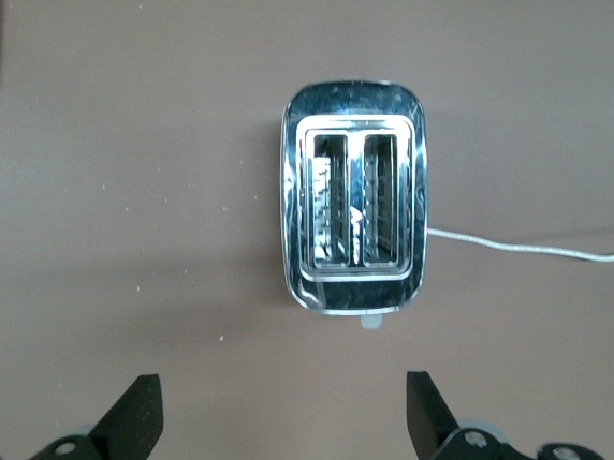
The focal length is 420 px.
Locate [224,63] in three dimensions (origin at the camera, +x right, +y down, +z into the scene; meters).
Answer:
(-0.117, -0.237, 0.590)

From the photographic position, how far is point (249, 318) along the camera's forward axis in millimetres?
624

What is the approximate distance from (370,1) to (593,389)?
2.262ft

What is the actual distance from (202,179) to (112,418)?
0.504 m

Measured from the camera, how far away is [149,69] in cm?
58.8

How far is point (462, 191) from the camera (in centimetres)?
61.6

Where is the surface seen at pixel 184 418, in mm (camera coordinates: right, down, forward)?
(-188, 290, 635)

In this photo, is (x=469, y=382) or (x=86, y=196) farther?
(x=469, y=382)

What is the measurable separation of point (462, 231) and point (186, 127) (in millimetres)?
434

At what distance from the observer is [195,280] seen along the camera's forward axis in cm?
61.6

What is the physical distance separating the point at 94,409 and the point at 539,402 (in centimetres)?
69.1

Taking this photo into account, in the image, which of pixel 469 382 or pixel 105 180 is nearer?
pixel 105 180

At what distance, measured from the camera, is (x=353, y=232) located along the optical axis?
1.441ft

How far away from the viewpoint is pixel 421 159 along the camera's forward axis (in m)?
0.434

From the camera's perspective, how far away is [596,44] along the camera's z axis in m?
0.602

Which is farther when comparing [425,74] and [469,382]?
[469,382]

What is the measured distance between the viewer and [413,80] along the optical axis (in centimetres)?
59.9

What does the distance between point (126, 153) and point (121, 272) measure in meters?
0.174

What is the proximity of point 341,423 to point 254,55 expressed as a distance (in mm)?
567

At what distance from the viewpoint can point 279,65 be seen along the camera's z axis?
59.2 cm

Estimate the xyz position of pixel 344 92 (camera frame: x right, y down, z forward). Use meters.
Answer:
(0.038, -0.140, 0.423)
